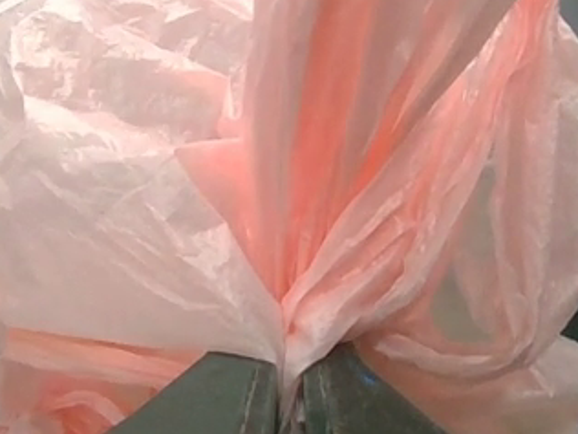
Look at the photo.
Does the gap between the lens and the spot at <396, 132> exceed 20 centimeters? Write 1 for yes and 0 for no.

0

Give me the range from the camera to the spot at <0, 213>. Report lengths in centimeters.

12.7 centimeters from the camera.

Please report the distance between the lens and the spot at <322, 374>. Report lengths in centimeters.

Its depth is about 10.1 centimeters.

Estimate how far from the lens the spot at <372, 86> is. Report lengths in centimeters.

About 11.7 centimeters.

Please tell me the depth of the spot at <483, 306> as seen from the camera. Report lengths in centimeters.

Close to 12.4 centimeters.

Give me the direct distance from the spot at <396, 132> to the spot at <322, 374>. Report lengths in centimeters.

It comes to 3.9 centimeters.

